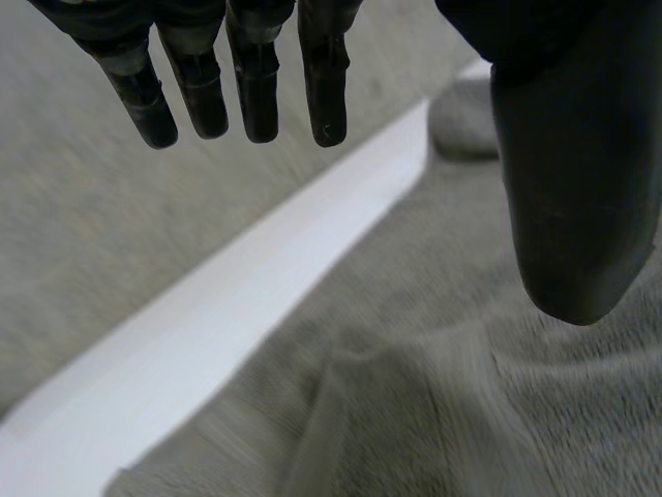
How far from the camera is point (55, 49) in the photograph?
1.686ft

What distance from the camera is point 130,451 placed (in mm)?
335

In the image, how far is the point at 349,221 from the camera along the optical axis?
0.497 metres

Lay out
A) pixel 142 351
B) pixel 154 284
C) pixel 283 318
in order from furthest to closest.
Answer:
pixel 154 284
pixel 142 351
pixel 283 318

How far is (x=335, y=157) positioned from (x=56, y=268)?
46.4 centimetres

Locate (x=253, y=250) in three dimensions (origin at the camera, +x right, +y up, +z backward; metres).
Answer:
(-0.112, 0.003, -0.581)

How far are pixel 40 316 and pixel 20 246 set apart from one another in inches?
3.97

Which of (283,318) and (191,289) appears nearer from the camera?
(283,318)

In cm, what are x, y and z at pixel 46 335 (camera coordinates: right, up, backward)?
(-40.6, -11.9, -57.1)

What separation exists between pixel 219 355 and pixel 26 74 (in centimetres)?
44.1

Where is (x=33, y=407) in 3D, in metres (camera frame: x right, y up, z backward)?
(-0.391, -0.204, -0.527)

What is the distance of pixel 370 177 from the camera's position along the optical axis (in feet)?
1.913

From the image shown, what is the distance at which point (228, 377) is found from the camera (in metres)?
0.349

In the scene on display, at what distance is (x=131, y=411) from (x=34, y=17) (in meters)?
0.490

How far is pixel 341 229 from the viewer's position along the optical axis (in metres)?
0.487

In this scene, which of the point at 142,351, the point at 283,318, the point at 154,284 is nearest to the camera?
the point at 283,318

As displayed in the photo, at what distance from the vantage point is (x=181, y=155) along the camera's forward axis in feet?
1.991

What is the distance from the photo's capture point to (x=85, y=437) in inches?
15.47

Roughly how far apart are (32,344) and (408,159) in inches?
23.13

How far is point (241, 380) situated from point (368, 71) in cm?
59.2

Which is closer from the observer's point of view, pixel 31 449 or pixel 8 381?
pixel 31 449

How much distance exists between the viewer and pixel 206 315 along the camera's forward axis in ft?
1.576

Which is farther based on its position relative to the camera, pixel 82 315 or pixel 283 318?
pixel 82 315
